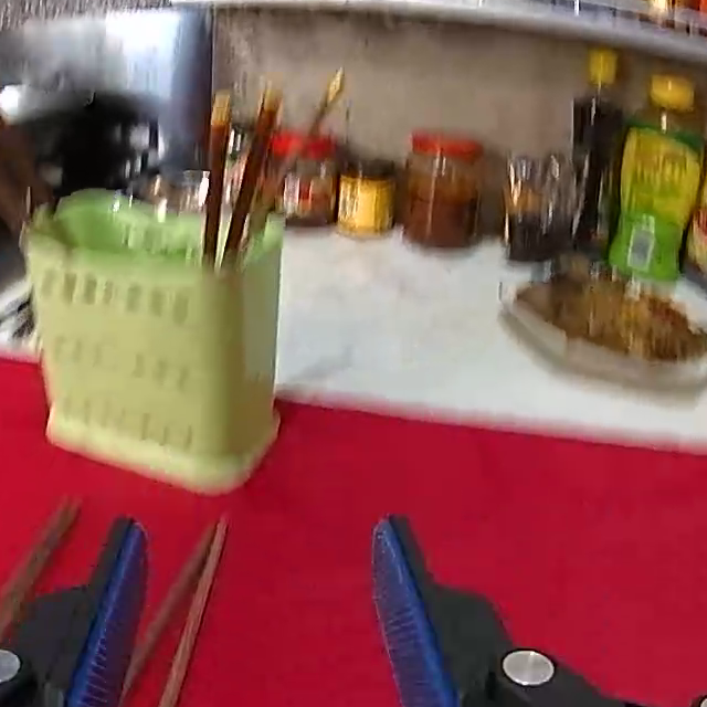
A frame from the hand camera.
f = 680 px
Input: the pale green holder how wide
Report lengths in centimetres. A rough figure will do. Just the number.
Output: 14
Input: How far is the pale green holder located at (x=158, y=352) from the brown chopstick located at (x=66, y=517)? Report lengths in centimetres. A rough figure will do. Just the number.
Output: 10
